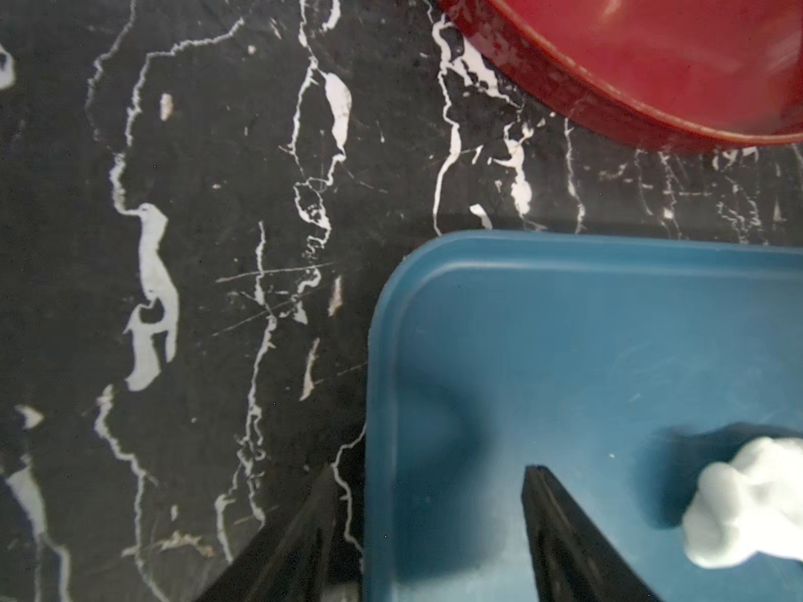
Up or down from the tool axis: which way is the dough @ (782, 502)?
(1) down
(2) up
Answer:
1
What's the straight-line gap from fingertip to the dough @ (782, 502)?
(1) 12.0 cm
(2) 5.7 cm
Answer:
1
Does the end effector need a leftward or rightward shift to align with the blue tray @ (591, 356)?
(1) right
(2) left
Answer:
1
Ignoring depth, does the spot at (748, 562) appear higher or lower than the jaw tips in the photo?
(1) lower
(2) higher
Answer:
1
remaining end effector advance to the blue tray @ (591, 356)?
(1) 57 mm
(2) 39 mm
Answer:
2
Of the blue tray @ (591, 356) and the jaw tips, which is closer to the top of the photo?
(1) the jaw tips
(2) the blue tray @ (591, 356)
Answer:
2
